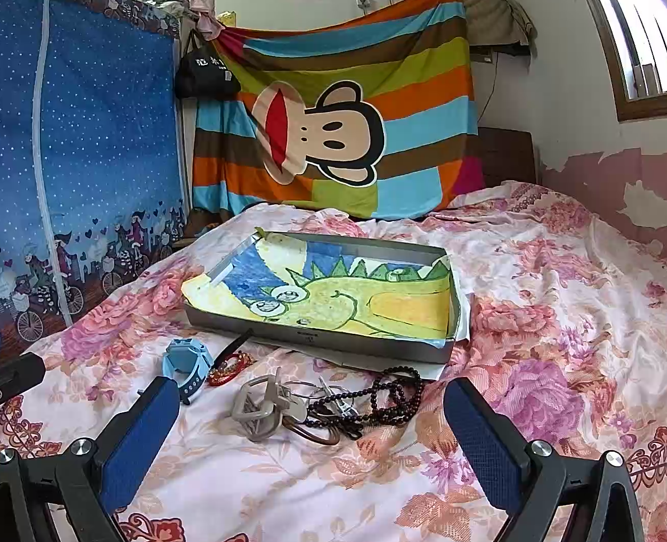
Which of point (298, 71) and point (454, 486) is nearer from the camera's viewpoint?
point (454, 486)

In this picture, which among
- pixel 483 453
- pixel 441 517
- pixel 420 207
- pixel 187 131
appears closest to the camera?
pixel 483 453

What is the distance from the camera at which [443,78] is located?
4.616 feet

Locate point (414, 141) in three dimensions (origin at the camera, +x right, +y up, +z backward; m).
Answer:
(0.410, 0.650, -1.443)

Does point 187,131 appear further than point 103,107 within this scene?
Yes

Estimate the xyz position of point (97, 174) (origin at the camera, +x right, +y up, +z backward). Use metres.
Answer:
(-0.797, 0.348, -0.815)

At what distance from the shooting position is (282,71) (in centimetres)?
148.2

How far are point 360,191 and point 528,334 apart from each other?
116.6cm

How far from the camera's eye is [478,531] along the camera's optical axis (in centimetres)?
13.1

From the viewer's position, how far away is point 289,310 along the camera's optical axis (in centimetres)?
42.9

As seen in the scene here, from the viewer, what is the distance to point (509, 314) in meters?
0.365

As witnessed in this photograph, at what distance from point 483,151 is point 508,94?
1.642 ft

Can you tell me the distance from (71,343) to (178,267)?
0.909 feet

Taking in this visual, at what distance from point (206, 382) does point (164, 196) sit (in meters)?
1.160

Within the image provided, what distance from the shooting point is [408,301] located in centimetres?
43.5

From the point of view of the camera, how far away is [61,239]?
0.686 meters

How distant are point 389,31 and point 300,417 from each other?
6.486 ft

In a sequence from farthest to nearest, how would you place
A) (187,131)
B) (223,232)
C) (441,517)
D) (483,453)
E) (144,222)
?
(187,131) → (144,222) → (223,232) → (441,517) → (483,453)

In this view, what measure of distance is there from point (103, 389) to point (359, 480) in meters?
0.272

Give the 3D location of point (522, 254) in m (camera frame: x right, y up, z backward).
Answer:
(0.471, 0.047, -0.679)

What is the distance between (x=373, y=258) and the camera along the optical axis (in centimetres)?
55.2

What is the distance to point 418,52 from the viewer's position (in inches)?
57.40

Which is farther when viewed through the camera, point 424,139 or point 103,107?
point 424,139
